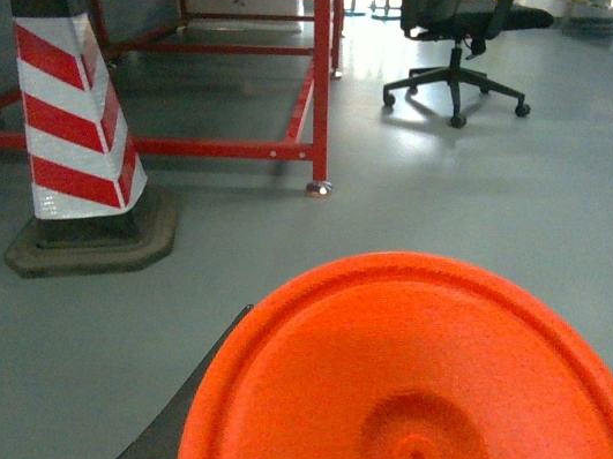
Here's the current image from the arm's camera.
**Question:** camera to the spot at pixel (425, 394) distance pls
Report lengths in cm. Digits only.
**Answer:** 8.1

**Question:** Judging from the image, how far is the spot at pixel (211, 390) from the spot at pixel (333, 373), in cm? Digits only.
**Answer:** 2.2

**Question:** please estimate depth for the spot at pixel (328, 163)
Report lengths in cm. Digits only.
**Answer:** 156.8

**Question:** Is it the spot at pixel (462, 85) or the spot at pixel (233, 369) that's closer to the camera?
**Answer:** spot at pixel (233, 369)

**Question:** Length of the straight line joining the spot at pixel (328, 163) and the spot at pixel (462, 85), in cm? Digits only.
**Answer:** 124.2

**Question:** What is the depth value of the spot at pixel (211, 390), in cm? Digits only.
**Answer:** 8.4

